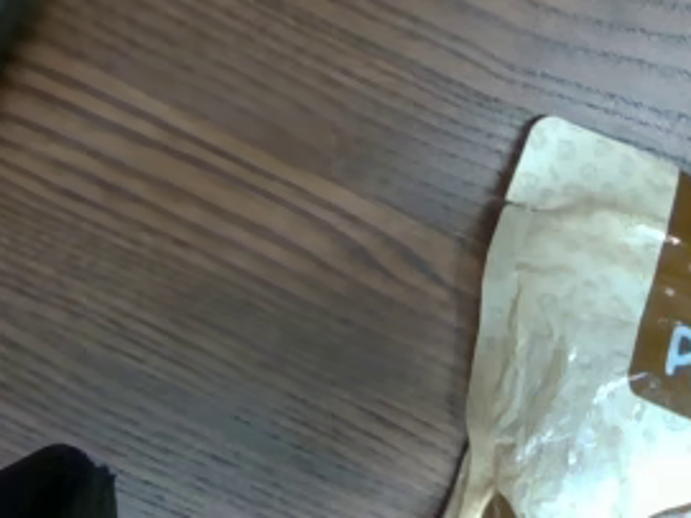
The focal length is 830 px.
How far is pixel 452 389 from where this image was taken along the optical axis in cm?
24.2

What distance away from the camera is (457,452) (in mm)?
244

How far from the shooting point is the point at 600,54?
22.3 cm

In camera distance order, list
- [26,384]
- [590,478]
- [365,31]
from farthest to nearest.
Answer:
[26,384]
[365,31]
[590,478]

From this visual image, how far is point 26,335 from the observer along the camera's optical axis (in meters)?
0.250

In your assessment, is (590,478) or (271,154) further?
(271,154)

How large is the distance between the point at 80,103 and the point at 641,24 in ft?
0.514

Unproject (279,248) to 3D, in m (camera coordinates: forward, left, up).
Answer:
(0.240, 0.017, 0.003)

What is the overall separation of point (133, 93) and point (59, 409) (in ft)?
0.298

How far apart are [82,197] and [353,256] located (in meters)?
0.075

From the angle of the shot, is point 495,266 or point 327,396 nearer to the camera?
point 495,266

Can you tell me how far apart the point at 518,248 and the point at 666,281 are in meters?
0.039

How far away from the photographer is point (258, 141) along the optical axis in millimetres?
236

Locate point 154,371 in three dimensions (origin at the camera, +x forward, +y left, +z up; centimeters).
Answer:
(24.8, 5.2, -3.1)

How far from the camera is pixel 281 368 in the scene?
245 millimetres

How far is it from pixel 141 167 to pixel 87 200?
1.7 cm

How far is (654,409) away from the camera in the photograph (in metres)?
0.203

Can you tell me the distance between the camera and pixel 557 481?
206mm

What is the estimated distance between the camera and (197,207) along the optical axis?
0.240 metres

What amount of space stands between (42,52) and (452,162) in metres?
0.115

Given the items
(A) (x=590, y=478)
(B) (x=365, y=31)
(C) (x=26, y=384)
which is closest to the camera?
(A) (x=590, y=478)

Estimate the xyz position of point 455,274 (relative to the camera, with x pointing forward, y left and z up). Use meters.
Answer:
(0.236, -0.032, -0.004)
